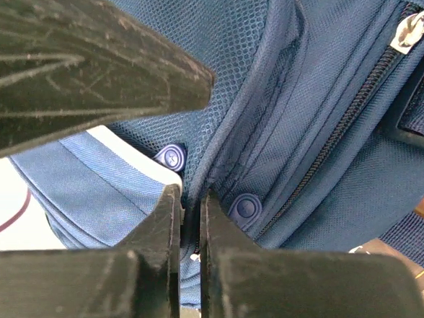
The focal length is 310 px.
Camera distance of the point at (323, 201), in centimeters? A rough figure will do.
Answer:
Depth: 16 cm.
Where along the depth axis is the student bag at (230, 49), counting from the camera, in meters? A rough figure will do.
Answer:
About 0.12 m.
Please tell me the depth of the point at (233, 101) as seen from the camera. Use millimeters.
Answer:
Roughly 120 mm.
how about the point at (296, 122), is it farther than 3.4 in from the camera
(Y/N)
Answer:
Y
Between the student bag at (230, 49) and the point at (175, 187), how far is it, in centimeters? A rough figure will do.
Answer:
Looks like 6 cm.
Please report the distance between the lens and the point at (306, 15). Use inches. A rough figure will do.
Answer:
About 5 in from the camera.
